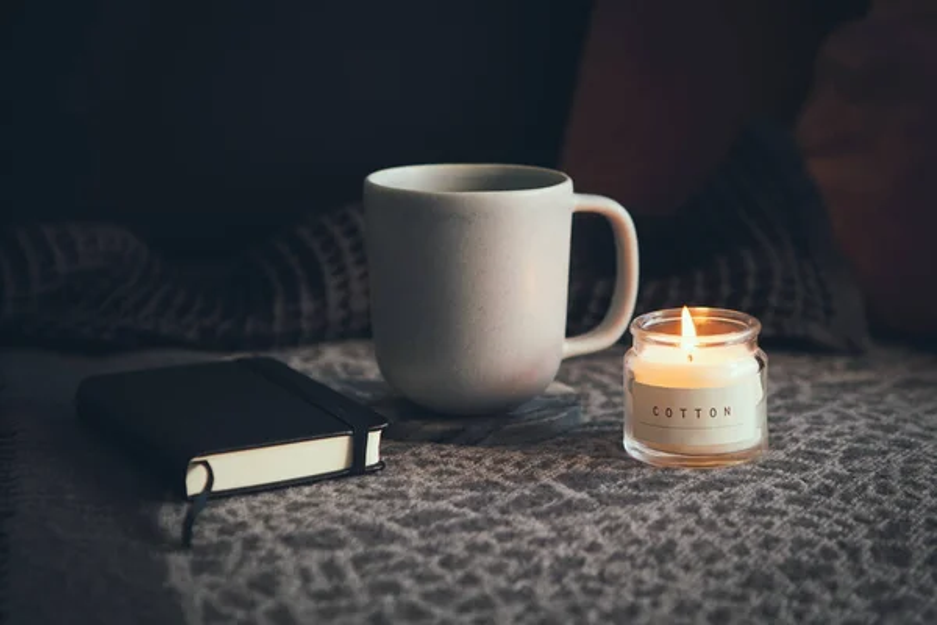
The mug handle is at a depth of 0.938 m.
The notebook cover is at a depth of 0.880 m.
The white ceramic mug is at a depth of 0.896 m.
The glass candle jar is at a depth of 0.860 m.
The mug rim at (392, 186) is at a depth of 0.917 m.
